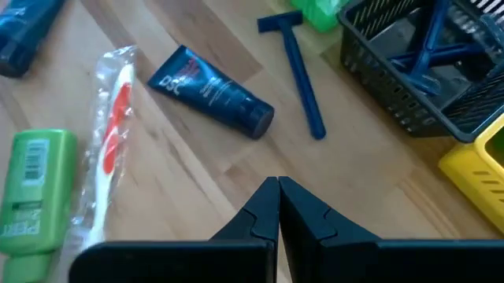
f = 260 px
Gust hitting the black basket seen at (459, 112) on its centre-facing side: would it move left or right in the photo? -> right
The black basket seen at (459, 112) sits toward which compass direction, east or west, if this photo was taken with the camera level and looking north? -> east
